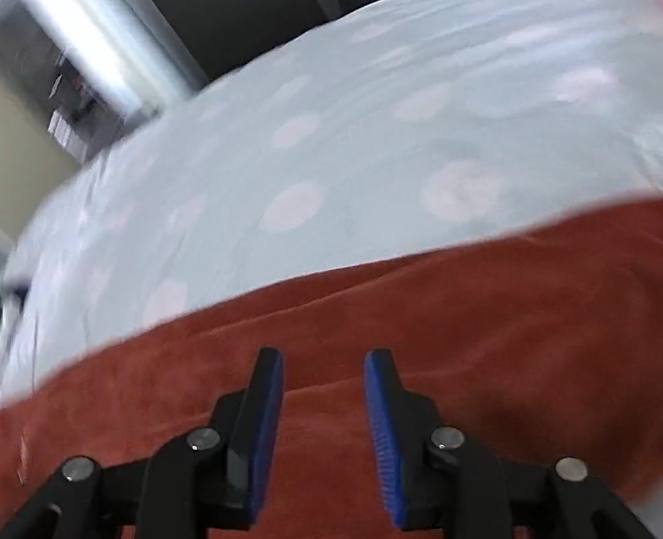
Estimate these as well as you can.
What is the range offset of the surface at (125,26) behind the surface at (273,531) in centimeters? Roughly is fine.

122

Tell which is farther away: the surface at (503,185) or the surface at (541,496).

surface at (503,185)

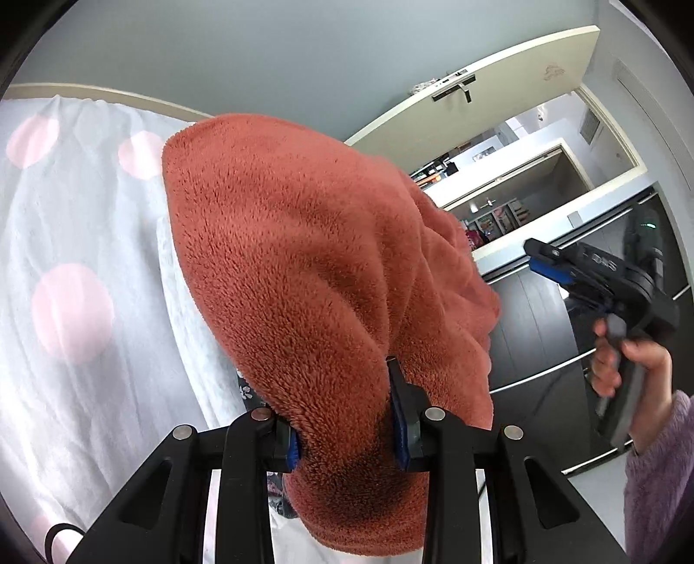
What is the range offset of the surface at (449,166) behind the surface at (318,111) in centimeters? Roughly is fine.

210

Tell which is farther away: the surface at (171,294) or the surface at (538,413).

surface at (538,413)

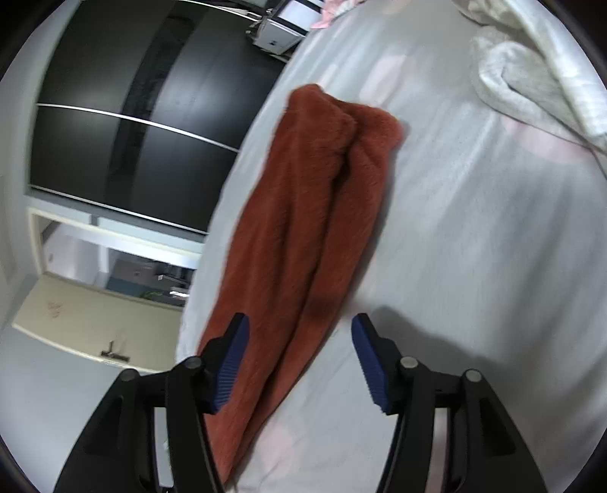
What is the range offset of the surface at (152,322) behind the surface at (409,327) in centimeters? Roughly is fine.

173

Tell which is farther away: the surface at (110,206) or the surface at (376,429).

surface at (110,206)

